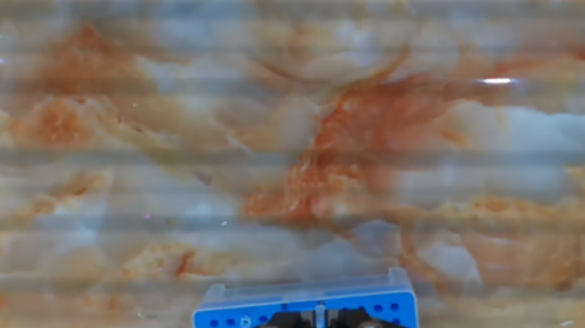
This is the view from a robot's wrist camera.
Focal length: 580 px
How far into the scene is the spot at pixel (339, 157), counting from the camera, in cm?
About 32.9 cm from the camera.
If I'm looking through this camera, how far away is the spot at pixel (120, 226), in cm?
I'd estimate 34.9 cm.
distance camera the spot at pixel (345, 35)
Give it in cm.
Around 31.3 cm.
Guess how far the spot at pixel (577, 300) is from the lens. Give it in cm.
33.6 cm.
